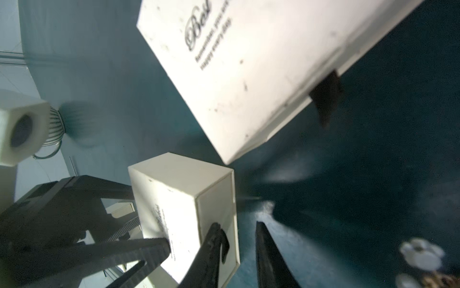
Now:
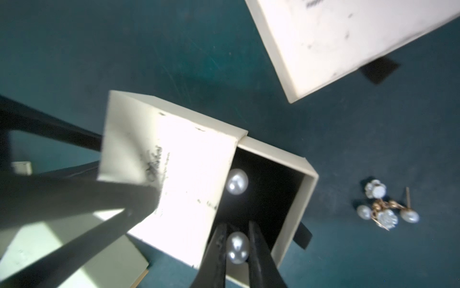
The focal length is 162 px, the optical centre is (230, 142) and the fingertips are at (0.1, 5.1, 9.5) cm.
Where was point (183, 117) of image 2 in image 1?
[161, 181]
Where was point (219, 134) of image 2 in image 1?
[181, 193]
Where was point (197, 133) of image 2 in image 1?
[169, 193]
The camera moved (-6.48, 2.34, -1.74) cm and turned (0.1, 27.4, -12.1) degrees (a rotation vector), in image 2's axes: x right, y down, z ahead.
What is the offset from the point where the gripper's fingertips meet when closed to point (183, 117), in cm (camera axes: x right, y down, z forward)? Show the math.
Match in image 1: (161, 181)
Lens distortion: small
Without the rotation = (161, 181) rotated by (-0.1, -27.4, 12.1) degrees = (22, 166)
Shift in x = 22 - 183 = -161 px
Pixels from centre = 22 - 230 = -208 px
Depth = (focal length · move right - pixels from centre · move ahead) / shift = (162 · (-6.48) - (-208) · (-1.74)) / (-161) = (-1049.76 - 361.92) / (-161) = -1411.68 / (-161) = 8.8 cm
Right of the camera = (x - centre x) · depth / focal length = (183 - 230) · 8.8 / 162 = -2.6 cm
Down from the camera = (y - centre y) · depth / focal length = (117 - 142) · 8.8 / 162 = -1.4 cm
Offset = (right, down, depth) - fingertips = (-2.6, -1.4, 8.8) - (0.1, 5.1, 9.5) = (-2.7, -6.5, -0.7) cm
Would closing now pinch that exact spot? no
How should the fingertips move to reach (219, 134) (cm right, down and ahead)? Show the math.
Match in image 1: (181, 193)
Lens distortion: small
Without the rotation = (181, 193) rotated by (-0.1, -27.4, 12.1) degrees = (57, 186)
Shift in x = 57 - 219 = -162 px
Pixels from centre = 57 - 230 = -173 px
Depth = (focal length · move right - pixels from centre · move ahead) / shift = (162 · (-6.48) - (-173) · (-1.74)) / (-162) = (-1049.76 - 301.02) / (-162) = -1350.78 / (-162) = 8.3 cm
Right of the camera = (x - centre x) · depth / focal length = (219 - 230) · 8.3 / 162 = -0.6 cm
Down from the camera = (y - centre y) · depth / focal length = (134 - 142) · 8.3 / 162 = -0.4 cm
Offset = (right, down, depth) - fingertips = (-0.6, -0.4, 8.3) - (0.1, 5.1, 9.5) = (-0.7, -5.5, -1.2) cm
Would closing now pinch that exact spot? no
